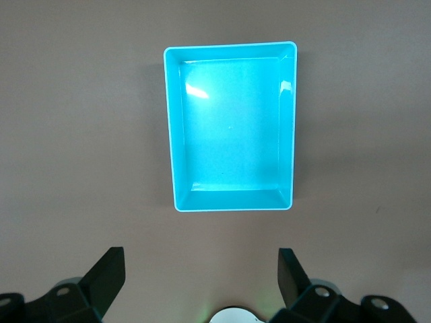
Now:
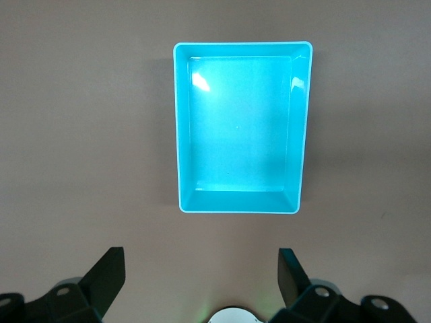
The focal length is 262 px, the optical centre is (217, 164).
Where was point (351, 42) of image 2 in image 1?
[337, 41]
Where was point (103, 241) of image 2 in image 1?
[103, 243]
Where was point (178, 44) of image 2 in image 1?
[168, 48]
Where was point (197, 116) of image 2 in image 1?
[190, 118]
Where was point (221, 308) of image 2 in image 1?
[222, 308]
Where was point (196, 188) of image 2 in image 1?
[191, 188]
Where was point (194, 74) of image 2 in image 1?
[186, 77]
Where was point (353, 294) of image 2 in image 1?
[353, 293]
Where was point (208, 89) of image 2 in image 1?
[200, 92]
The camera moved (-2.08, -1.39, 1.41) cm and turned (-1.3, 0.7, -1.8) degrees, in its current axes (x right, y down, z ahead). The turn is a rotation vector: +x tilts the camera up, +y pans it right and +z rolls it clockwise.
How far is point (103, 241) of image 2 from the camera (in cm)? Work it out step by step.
Same point in image 1: (103, 243)
Lens distortion: small
With the camera's turn undone = (103, 243) rotated by (1.3, -0.7, 1.8) degrees = (98, 233)
Shift in y = 233 − 241 = -8 px, too small to triangulate
Depth by eye ≈ 67.1 cm
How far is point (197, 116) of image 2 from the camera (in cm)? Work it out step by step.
Same point in image 1: (190, 118)
Lens distortion: small
With the camera's turn undone = (190, 118) rotated by (1.3, -0.7, 1.8) degrees = (188, 111)
Shift in x = 188 − 197 = -9 px, too small to triangulate
Depth by eye ≈ 58.1 cm
